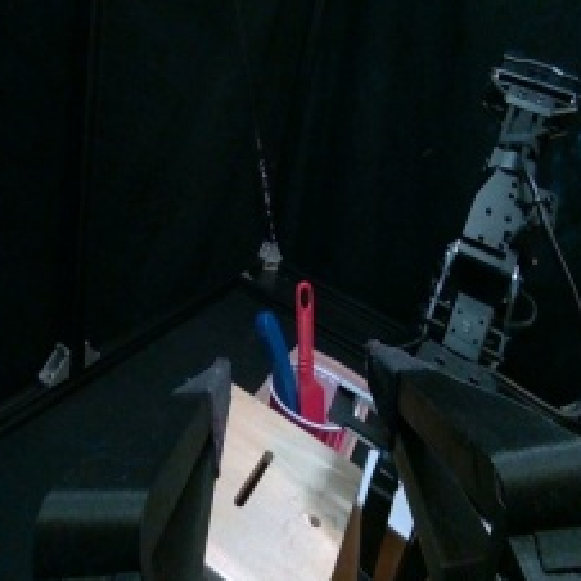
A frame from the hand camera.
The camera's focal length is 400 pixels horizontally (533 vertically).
distance camera to the spot at (464, 75):
30.2 inches
the spot at (60, 327) camera depth:
18.3 inches
depth reading for the spot at (119, 47):
17.8 inches
nearest pick (the spot at (520, 466), the spot at (150, 425)):
The spot at (520, 466)
the spot at (294, 124) z distance from camera:
34.3 inches
lens-to-spot at (55, 260) distance:
17.2 inches
real distance the spot at (150, 425) to the spot at (520, 466):
3.1 inches
